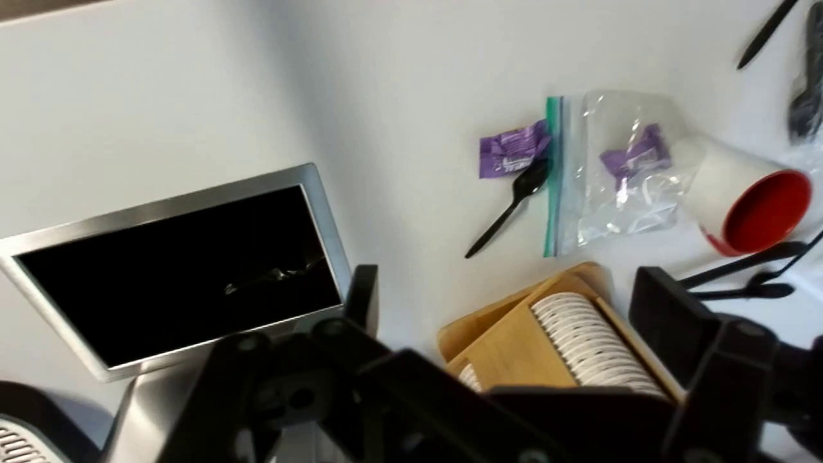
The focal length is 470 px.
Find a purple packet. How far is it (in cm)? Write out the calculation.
Location: (510, 148)
Opposite edges: (479, 161), (549, 139)
Size in the image = √((549 − 479)² + (161 − 139)²) = 73 px
Actual size ≈ 6.9 cm
Distance from the camera = focal length × actual size / size in the image = 470 × 6.9 / 73 = 44.4 cm
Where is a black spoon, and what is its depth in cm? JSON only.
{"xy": [530, 181], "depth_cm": 46.9}
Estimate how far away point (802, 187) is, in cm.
42.8
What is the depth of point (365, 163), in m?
0.438
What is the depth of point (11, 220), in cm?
40.3
